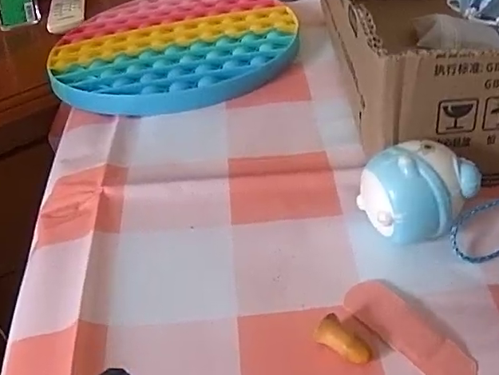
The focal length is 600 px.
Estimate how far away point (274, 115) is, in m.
0.365
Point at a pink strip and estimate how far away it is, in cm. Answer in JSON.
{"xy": [420, 337], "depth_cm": 23.9}
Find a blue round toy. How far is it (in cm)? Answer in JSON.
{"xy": [416, 196], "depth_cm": 25.2}
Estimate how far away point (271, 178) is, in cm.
31.5
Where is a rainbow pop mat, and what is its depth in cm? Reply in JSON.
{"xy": [176, 49], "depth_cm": 41.3}
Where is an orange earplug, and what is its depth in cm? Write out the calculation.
Position in the image: (342, 337)
Edge pixels: (319, 322), (367, 363)
Size in the image = sqrt((367 - 319)^2 + (363 - 322)^2) = 63 px
Real size: about 2.5 cm
Distance from the camera = focal length * real size / size in the image = 600 * 2.5 / 63 = 23.8 cm
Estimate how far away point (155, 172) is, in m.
0.320
